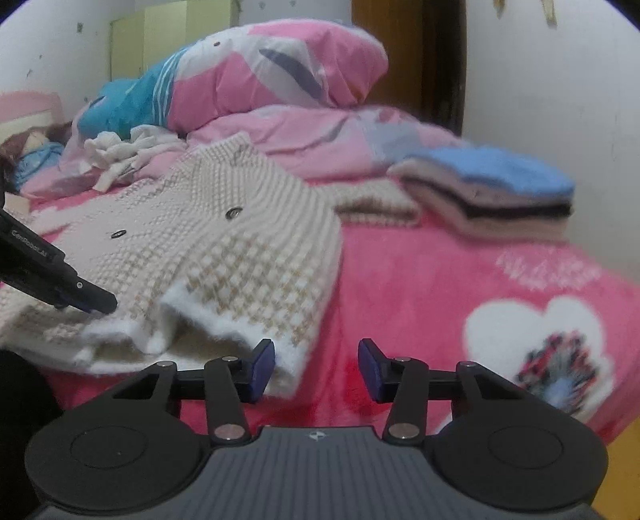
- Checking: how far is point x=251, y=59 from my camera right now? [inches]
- Approx. 25.9 inches.
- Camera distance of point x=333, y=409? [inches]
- Approx. 7.5 inches.
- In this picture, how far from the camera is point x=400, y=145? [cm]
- Approx. 62.3 centimetres.
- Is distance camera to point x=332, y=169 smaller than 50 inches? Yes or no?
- Yes.
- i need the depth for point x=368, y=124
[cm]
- Approx. 67.1 centimetres.
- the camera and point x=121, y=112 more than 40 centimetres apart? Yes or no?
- Yes.
